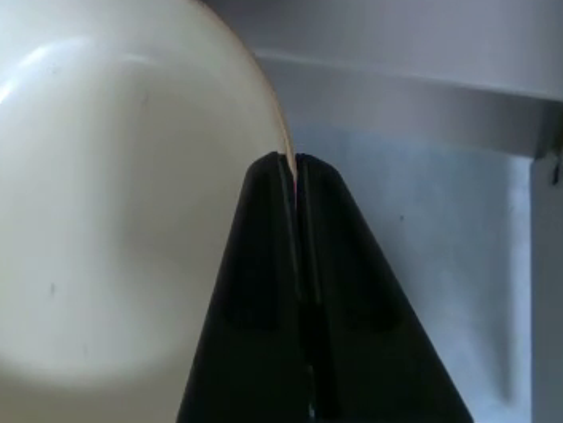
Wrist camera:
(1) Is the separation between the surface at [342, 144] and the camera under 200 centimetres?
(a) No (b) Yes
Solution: b
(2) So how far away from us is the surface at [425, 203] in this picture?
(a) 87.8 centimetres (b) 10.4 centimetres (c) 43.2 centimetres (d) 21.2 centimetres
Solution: a
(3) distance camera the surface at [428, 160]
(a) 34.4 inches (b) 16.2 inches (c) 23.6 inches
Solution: a
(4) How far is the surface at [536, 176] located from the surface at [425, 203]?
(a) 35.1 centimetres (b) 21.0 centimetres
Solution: b
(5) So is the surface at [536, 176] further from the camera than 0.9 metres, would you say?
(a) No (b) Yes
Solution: a
